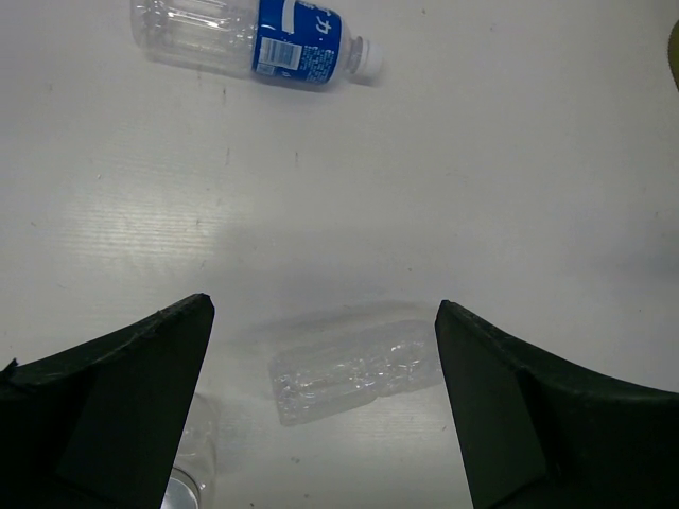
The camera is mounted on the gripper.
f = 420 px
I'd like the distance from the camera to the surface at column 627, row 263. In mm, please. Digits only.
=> 506
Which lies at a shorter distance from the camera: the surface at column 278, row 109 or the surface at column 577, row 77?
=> surface at column 278, row 109
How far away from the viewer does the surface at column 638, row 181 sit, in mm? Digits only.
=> 505
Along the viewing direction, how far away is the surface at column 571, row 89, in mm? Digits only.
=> 475
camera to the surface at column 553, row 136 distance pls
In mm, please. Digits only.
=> 471
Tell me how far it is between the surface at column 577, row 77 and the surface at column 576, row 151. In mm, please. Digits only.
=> 84
